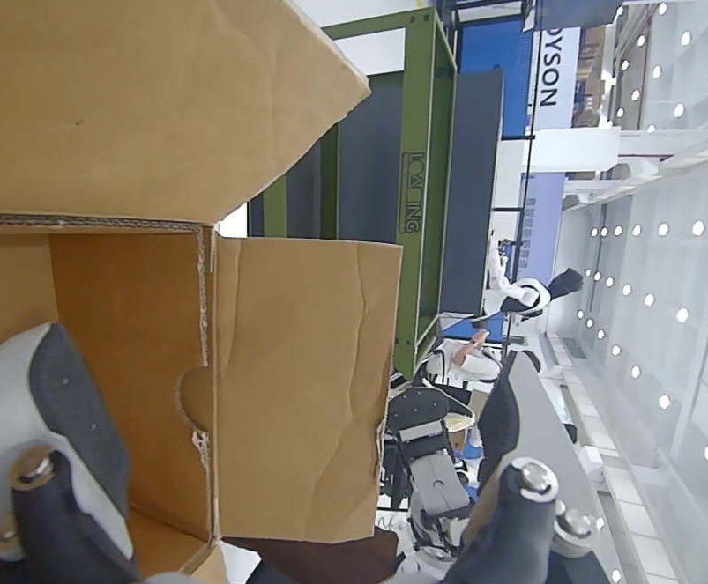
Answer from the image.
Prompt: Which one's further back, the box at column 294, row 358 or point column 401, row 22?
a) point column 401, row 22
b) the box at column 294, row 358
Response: a)

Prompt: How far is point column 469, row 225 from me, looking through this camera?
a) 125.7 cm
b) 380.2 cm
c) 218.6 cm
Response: a)

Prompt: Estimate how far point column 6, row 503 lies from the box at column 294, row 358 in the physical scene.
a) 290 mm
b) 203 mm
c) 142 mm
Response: b)

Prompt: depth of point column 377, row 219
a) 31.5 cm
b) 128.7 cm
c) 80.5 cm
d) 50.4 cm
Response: b)

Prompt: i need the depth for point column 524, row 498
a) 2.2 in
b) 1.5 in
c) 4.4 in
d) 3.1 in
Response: d)

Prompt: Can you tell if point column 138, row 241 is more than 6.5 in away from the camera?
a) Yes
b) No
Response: a)

